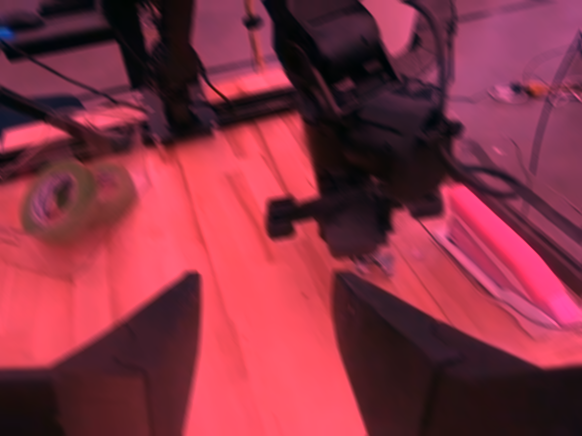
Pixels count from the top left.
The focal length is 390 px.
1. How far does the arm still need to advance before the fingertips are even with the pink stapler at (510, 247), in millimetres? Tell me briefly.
283 mm ahead.
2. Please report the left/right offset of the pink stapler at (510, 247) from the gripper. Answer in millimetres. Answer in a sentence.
It comes to 284 mm right.
